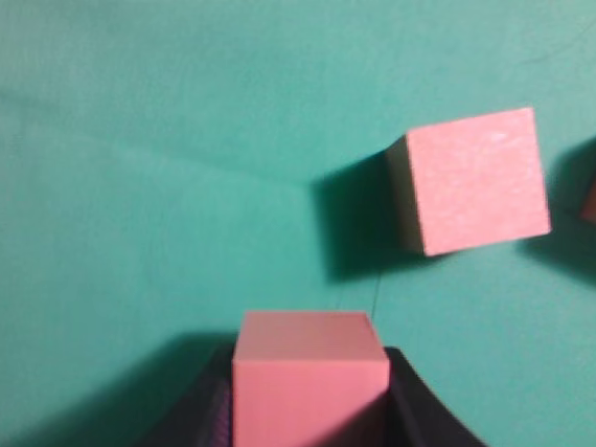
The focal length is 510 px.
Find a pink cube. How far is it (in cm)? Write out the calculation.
Pixel: (466, 175)
Edges: (457, 121), (481, 244)
Size in the image = √((481 - 457)² + (244 - 121)²) = 125 px
Physical size ≈ 3.0 cm
Depth = focal length · physical size / size in the image = 510 · 3.0 / 125 = 12.2 cm
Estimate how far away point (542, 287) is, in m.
0.154
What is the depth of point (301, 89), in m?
0.153
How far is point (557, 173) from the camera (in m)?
0.154
